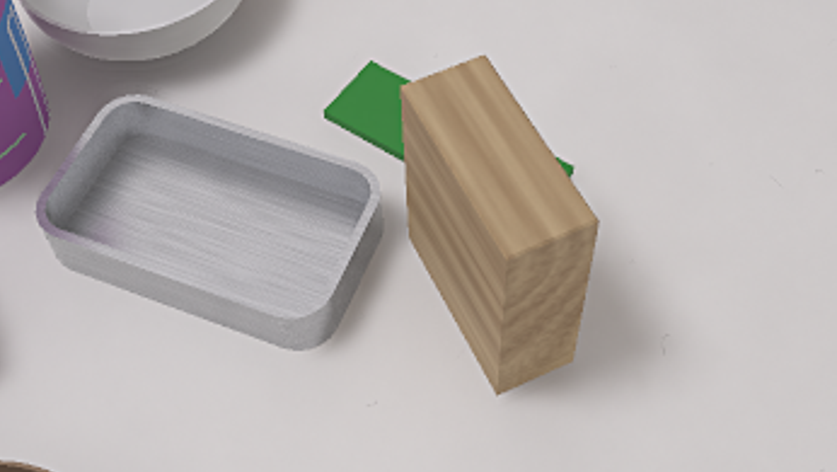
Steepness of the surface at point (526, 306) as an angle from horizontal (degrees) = 90
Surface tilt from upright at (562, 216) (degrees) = 89
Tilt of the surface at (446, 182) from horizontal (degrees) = 88
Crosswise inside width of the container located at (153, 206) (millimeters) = 62
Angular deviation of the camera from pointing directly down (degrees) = 32
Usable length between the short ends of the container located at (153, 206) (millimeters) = 110
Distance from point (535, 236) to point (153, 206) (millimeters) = 176
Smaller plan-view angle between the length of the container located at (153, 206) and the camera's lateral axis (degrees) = 22
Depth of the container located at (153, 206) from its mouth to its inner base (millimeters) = 20
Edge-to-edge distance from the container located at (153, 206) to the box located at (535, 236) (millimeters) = 10
